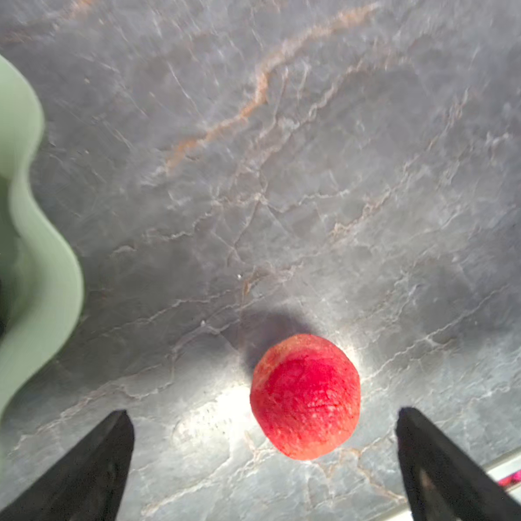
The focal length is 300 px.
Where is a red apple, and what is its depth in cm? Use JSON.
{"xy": [307, 385], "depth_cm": 13.6}
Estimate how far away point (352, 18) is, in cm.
19.6
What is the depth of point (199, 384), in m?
0.180
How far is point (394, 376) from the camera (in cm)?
19.5
